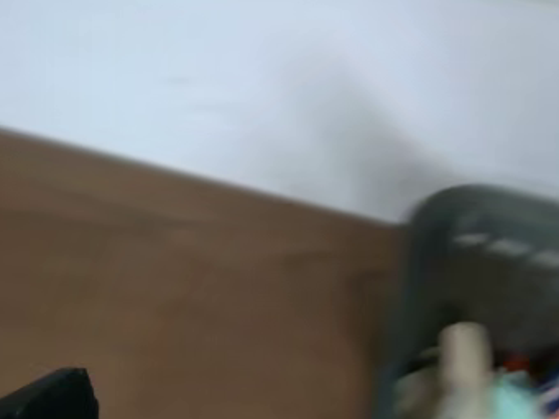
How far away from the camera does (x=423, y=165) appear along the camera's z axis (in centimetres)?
62.7

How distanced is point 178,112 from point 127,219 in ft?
0.532

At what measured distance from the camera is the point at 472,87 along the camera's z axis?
0.527m

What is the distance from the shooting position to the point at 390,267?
69.0 centimetres

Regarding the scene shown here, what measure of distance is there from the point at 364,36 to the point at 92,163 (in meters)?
0.457

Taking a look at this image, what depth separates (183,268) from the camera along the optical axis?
0.693m

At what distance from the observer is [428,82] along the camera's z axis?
54.1 cm

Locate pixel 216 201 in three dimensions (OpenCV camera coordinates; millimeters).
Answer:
(-85, -11, 759)

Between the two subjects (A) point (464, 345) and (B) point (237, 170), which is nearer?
(A) point (464, 345)

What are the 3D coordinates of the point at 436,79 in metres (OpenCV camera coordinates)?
(0.162, -0.134, 0.534)

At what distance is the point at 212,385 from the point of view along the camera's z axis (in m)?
0.599

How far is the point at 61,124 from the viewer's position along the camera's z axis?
0.787 metres

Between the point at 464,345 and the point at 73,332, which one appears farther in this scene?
the point at 73,332

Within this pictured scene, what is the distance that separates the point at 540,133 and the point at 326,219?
30.6 centimetres

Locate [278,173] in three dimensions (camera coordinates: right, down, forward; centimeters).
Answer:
(0.1, -4.8, 72.1)

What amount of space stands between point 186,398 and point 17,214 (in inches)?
13.75

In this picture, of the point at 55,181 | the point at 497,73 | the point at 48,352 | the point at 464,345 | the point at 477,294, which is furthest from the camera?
the point at 55,181

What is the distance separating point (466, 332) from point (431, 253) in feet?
0.246

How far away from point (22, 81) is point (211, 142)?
0.259 metres

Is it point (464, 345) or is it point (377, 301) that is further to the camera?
point (377, 301)

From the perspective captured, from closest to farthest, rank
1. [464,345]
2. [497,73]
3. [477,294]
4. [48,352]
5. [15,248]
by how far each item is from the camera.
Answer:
[464,345] → [477,294] → [497,73] → [48,352] → [15,248]

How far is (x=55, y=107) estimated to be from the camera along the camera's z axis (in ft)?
2.501

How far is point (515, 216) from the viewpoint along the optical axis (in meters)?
0.401
